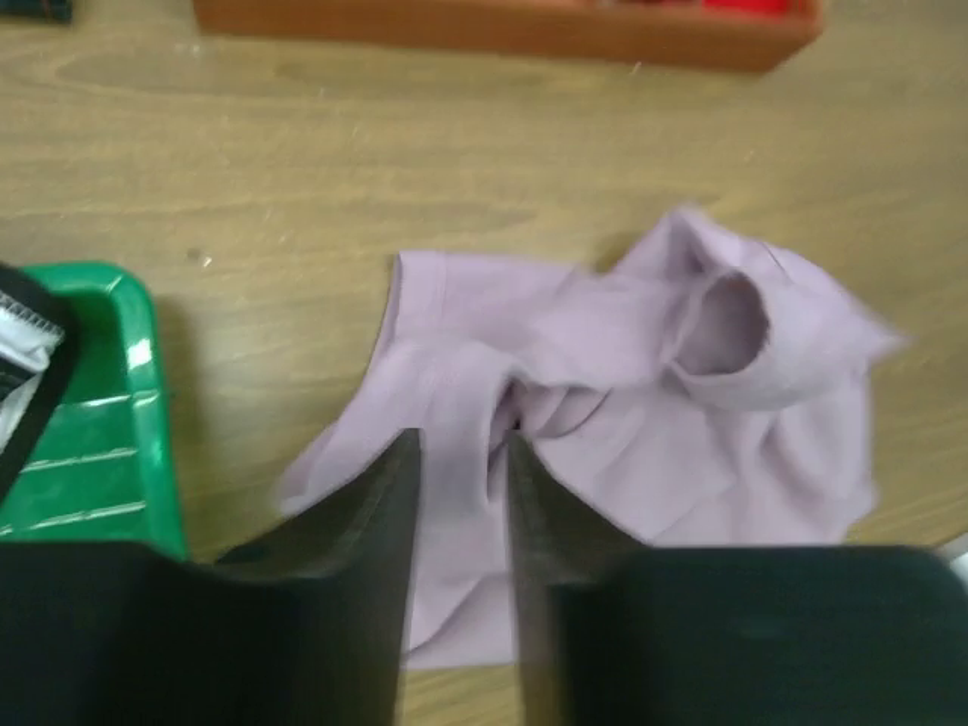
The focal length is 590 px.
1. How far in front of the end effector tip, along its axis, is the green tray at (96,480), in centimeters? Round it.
Close to 5 centimeters.
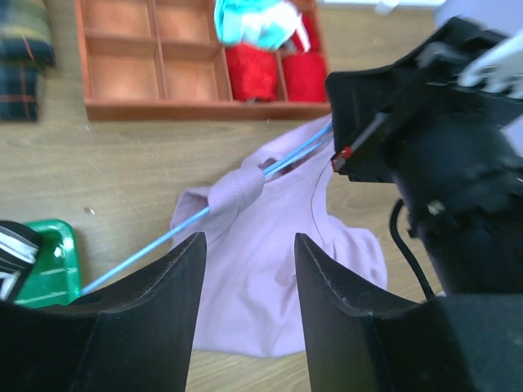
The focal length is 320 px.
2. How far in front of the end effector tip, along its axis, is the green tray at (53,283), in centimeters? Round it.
Close to 7 centimeters.
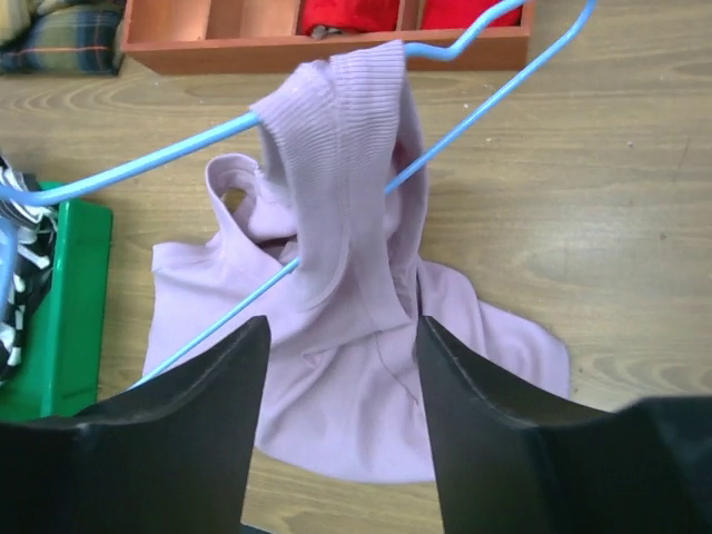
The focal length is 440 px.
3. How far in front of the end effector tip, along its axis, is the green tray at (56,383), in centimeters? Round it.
Close to 9 centimeters.
